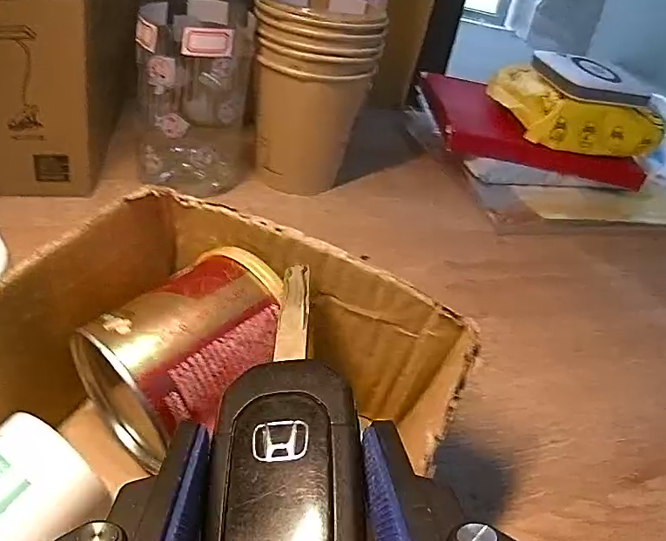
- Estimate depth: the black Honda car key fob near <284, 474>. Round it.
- Roughly 11 cm.
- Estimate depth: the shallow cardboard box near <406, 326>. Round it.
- Roughly 17 cm.
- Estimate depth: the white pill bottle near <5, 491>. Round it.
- Roughly 11 cm.
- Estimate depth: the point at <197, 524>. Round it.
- Roughly 9 cm.
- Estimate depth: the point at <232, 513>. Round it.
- Roughly 10 cm.
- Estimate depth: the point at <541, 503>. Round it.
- Roughly 19 cm.
